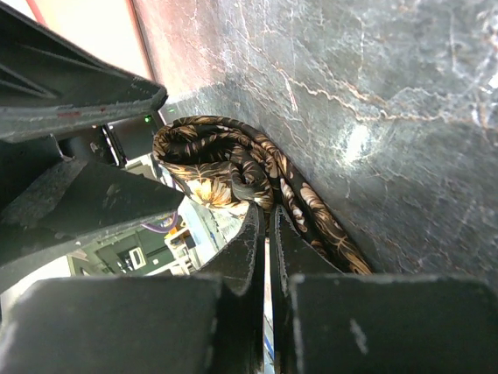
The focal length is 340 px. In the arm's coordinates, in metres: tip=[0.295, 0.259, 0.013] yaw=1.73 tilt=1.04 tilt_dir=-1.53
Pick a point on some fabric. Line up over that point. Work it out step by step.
Fabric: pixel (227, 165)
Going straight down, the gripper lands at: (286, 204)
Gap right in the picture ≈ -0.020 m
Gap up in the picture ≈ 0.017 m
Picture right, in the arm's axes = (cos(yaw), sin(yaw)) = (cos(1.73), sin(1.73)) = (-0.159, 0.987)
Picture up, in the arm's axes = (-sin(yaw), cos(yaw)) = (-0.987, -0.159)
Move = gap right · picture right + gap up · picture up = -0.020 · (-0.159, 0.987) + 0.017 · (-0.987, -0.159) = (-0.014, -0.022) m
Goal = tip + move = (0.295, 0.259) + (-0.014, -0.022) = (0.281, 0.237) m
Distance to move = √((-0.014)² + (-0.022)²) = 0.026 m
Already lined up (within 0.02 m)? 0.026 ≥ 0.02, so no
